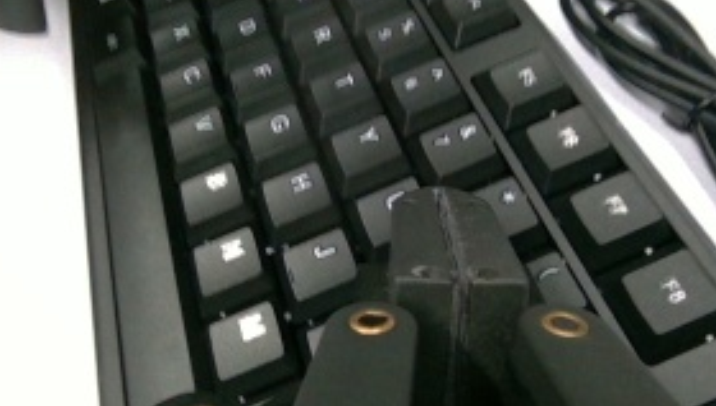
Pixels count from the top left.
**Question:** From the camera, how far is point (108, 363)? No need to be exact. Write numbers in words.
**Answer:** Twelve centimetres.

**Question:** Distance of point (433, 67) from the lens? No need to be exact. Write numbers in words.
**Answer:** Fourteen centimetres.

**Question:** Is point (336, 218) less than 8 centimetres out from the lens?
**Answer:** No.

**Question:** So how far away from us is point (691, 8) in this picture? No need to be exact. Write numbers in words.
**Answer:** Sixteen centimetres.

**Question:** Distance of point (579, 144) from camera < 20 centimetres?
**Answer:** Yes.

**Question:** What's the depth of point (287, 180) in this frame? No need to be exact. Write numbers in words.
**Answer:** Thirteen centimetres.

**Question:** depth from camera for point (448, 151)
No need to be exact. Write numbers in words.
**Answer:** Twelve centimetres.

